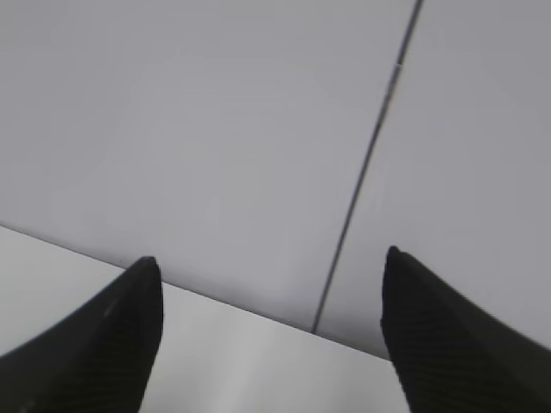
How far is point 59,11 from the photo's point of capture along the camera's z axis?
34.6 cm

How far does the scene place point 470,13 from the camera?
10.66 inches

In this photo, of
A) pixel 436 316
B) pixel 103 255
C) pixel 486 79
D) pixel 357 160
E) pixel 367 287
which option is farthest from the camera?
pixel 103 255

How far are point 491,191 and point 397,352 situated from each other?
25.7cm

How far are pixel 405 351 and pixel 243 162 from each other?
0.943 feet

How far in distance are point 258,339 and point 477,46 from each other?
0.323 metres

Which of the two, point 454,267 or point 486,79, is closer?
point 486,79

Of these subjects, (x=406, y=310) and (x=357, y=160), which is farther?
(x=357, y=160)

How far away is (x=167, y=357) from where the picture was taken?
41.4 centimetres

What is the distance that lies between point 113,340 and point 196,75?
0.288 m

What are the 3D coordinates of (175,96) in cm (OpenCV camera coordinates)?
(-8.4, -9.3, 35.9)

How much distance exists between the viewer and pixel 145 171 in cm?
41.9

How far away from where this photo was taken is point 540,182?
310 millimetres

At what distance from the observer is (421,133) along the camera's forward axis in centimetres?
31.3

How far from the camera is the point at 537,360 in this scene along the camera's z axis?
70 millimetres

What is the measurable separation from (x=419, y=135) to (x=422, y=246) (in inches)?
4.23

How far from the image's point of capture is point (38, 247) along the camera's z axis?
0.509 meters

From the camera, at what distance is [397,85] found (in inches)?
11.82

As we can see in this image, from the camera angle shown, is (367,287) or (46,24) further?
(367,287)

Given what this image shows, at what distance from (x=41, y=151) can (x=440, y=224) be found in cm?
39.3

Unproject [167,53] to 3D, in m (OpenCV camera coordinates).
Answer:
(-0.086, -0.121, 0.338)

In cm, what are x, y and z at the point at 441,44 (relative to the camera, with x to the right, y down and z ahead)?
(11.0, -10.8, 28.3)

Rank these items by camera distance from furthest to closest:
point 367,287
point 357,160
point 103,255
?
point 103,255
point 367,287
point 357,160
